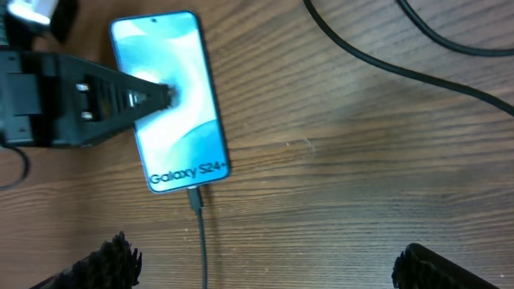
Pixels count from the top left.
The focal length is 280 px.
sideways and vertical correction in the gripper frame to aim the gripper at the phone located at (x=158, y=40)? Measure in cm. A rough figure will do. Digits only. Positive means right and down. [-11, -6]
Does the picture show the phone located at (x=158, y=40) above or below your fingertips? above
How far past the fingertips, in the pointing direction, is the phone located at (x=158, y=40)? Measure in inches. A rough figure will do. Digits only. 8
